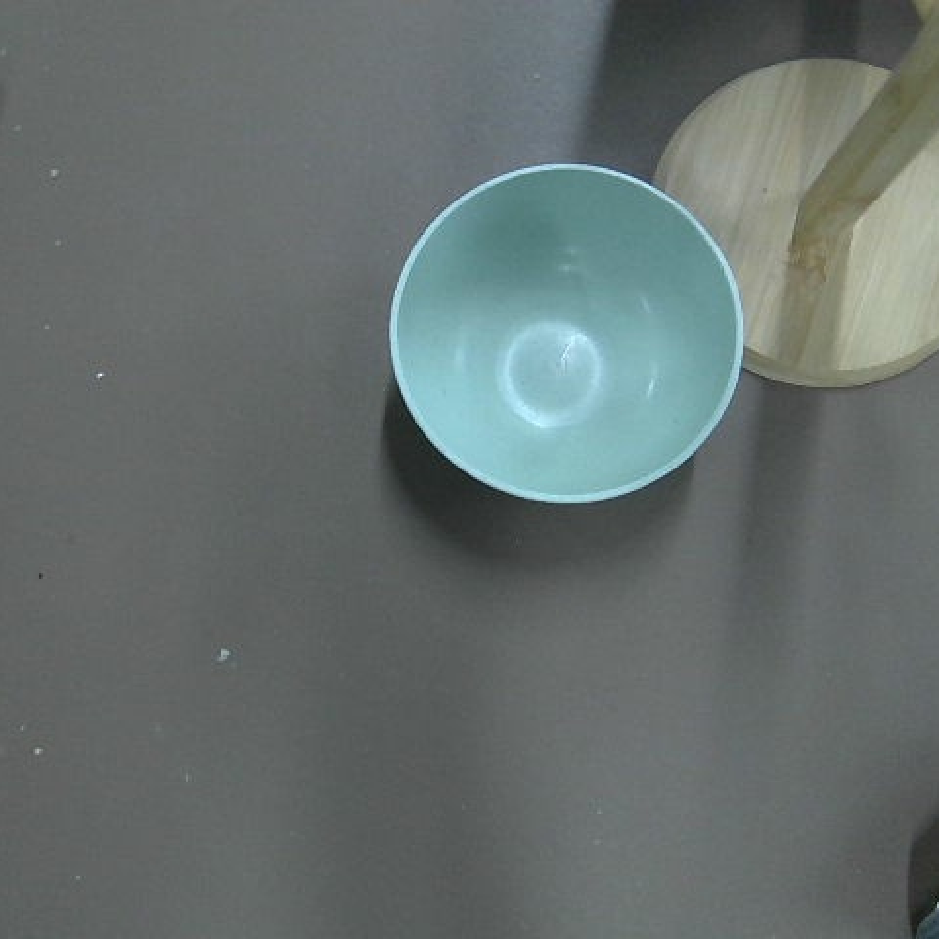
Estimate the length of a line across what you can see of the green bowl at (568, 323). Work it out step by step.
Real size ≈ 13.4 cm
Edges: (390, 333), (742, 333)
Size in the image = 742 − 390 = 352 px
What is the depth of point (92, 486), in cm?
40.3
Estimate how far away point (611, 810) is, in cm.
37.2
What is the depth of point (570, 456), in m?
0.379
